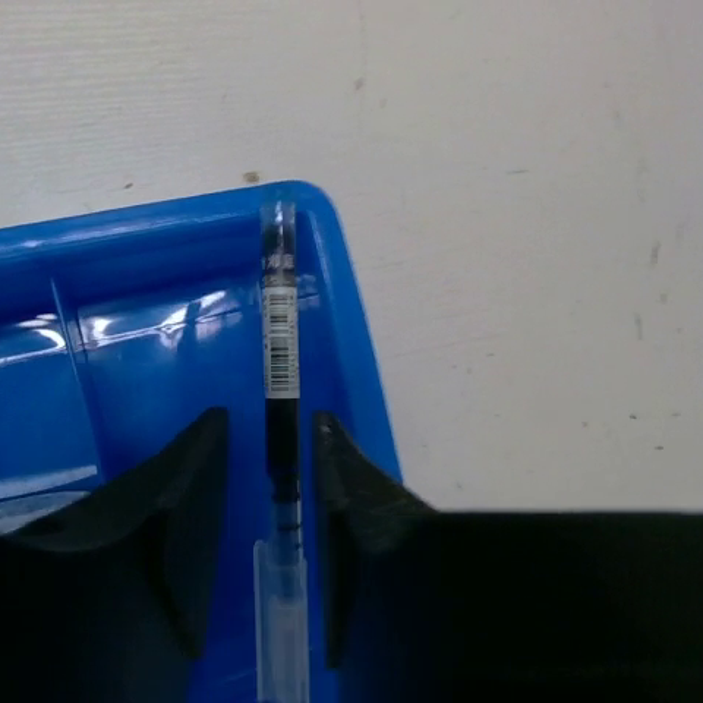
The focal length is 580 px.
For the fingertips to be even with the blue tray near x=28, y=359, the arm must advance 6.5 centimeters.
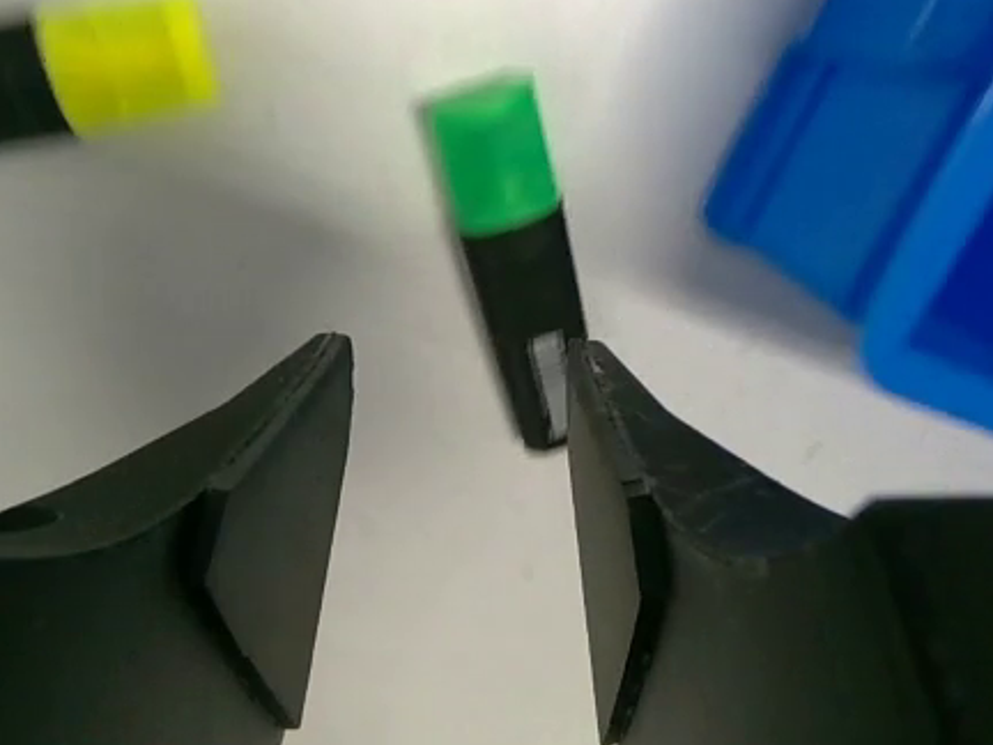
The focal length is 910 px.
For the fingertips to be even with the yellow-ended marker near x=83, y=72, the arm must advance 6.7 centimeters.
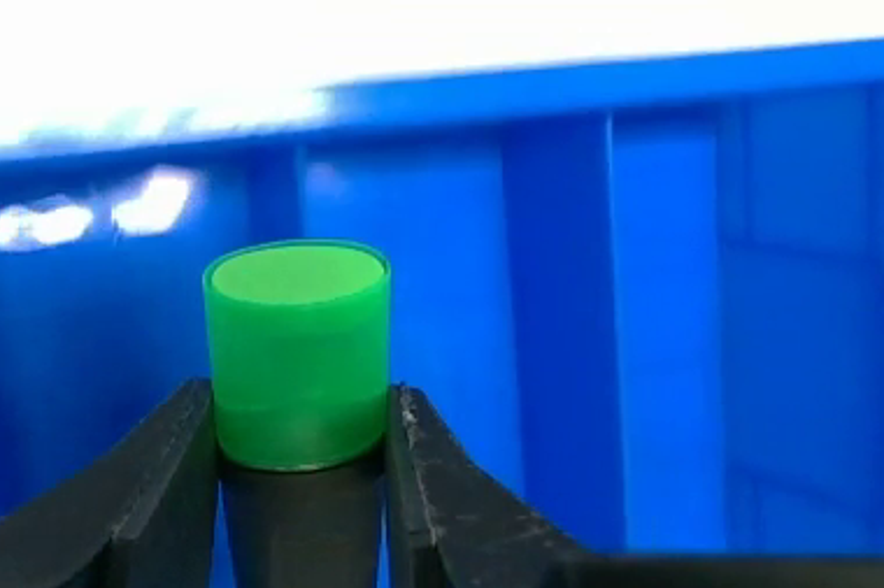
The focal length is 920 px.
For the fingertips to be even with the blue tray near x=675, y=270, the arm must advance 12.5 centimeters.
